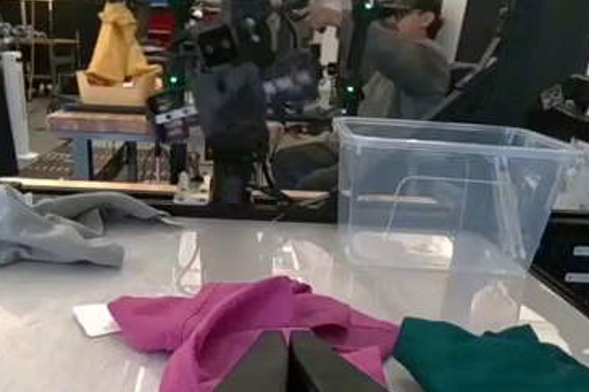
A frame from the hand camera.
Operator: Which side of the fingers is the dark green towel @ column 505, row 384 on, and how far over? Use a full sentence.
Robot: The horizontal offset in the image from the tool tip to the dark green towel @ column 505, row 384 is 176 mm to the right.
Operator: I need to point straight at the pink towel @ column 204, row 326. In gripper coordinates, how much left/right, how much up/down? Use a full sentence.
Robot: In the gripper's own frame, pointing the fingers straight at the pink towel @ column 204, row 326 calls for a shift of 37 mm to the left and 104 mm down.
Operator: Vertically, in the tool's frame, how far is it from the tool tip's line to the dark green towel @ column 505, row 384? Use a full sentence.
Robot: In the wrist view, the vertical jog that puts the tool tip in line with the dark green towel @ column 505, row 384 is 149 mm down.
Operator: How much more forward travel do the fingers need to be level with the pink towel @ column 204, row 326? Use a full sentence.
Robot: Moving straight along its axis, the tool tip reaches the level of the pink towel @ column 204, row 326 after 223 mm.
